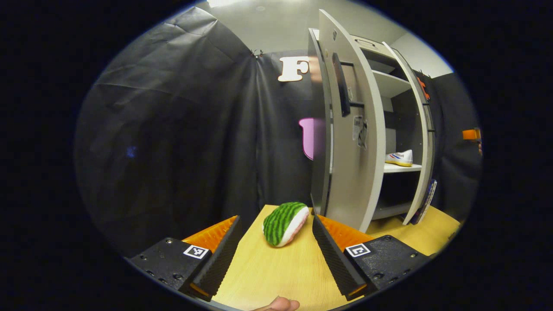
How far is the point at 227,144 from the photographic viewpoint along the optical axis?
624mm

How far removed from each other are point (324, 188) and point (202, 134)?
0.466 m

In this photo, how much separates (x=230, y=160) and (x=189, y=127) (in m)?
0.308

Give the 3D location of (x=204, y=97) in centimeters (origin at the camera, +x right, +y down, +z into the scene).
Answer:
(-26.9, -25.4, 42.5)

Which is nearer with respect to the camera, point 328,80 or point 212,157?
point 328,80

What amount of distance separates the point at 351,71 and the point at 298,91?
2.235 feet

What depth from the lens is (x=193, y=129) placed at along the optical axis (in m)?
0.406

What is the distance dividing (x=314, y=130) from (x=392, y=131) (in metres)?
0.478

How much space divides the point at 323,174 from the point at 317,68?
0.432 meters

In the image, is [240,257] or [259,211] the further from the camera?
[259,211]

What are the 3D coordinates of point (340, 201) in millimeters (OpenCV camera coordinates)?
(149, 117, 281)

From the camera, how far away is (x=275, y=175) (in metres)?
0.864

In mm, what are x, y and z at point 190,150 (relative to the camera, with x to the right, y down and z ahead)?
(-289, -22, 404)

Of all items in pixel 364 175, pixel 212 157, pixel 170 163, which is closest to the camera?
pixel 364 175

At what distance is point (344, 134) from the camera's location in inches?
10.61

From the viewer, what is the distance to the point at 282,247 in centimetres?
40.3

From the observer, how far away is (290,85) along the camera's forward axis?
2.585 feet

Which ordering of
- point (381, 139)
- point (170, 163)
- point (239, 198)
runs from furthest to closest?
point (239, 198), point (170, 163), point (381, 139)

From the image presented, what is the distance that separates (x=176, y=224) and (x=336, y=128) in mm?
599

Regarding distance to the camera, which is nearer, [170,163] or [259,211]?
[170,163]

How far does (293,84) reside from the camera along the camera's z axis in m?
0.782

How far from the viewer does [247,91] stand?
76.7 centimetres

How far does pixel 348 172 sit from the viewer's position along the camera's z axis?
24.4cm
